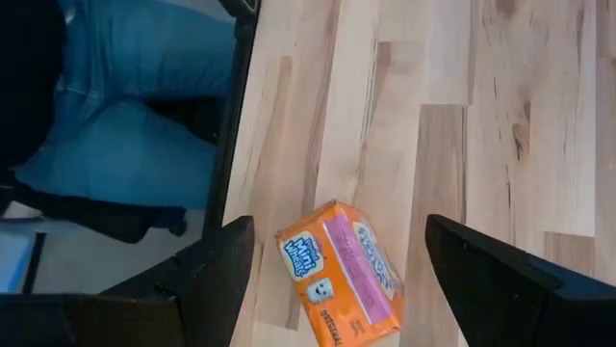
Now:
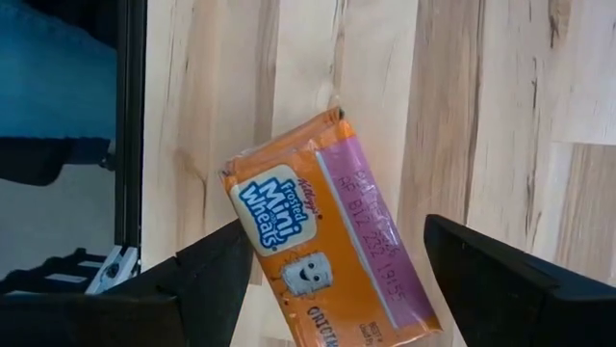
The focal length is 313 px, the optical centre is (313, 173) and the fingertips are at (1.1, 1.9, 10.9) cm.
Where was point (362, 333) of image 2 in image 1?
[352, 327]
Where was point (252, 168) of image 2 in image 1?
[291, 232]
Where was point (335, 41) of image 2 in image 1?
[360, 152]
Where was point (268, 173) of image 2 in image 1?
[298, 235]
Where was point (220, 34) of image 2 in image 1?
[284, 143]
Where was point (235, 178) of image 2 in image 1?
[282, 239]
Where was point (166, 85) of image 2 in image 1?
[245, 173]
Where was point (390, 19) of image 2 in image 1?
[399, 137]
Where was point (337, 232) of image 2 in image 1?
[335, 265]
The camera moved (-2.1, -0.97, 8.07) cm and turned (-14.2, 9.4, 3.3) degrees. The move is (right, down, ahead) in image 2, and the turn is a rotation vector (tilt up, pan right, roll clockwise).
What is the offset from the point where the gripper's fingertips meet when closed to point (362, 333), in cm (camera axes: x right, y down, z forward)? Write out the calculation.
Match in image 1: (352, 327)
Lens distortion: small
Corrected for the turn = (352, 327) rotated by (14.2, -9.4, -3.3) degrees = (305, 238)
Shift in y = 238 - 333 = -95 px
Pixels from centre = 238 - 173 = 65 px
Depth = (focal length · move down - pixels from centre · move ahead) / shift = (313 · (-0.97) - 65 · 8.07) / (-95) = (-303.61 - 524.55) / (-95) = -828.16 / (-95) = 8.7 cm
Right of the camera = (x - centre x) · depth / focal length = (362 - 313) · 8.7 / 313 = 1.4 cm
Down from the camera = (y - centre y) · depth / focal length = (333 - 173) · 8.7 / 313 = 4.4 cm
Offset = (right, down, depth) - fingertips = (1.4, 4.4, 8.7) - (1.1, 1.9, 10.9) = (0.3, 2.5, -2.2) cm
Between the fingers? maybe
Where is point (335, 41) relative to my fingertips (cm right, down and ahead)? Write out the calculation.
Match in image 1: (360, 152)
Lens distortion: small
Corrected for the turn = (360, 152) rotated by (14.2, -9.4, -3.3) degrees = (305, 70)
Shift in x = 305 - 335 = -30 px
Pixels from centre = 305 - 313 = -8 px
Depth = (focal length · move right - pixels from centre · move ahead) / shift = (313 · (-2.1) - (-8) · 8.07) / (-30) = (-657.3 - (-64.56)) / (-30) = -592.74 / (-30) = 19.8 cm
Right of the camera = (x - centre x) · depth / focal length = (335 - 313) · 19.8 / 313 = 1.4 cm
Down from the camera = (y - centre y) · depth / focal length = (41 - 173) · 19.8 / 313 = -8.4 cm
Offset = (right, down, depth) - fingertips = (1.4, -8.4, 19.8) - (1.1, 1.9, 10.9) = (0.3, -10.3, 8.9) cm
Between the fingers? no
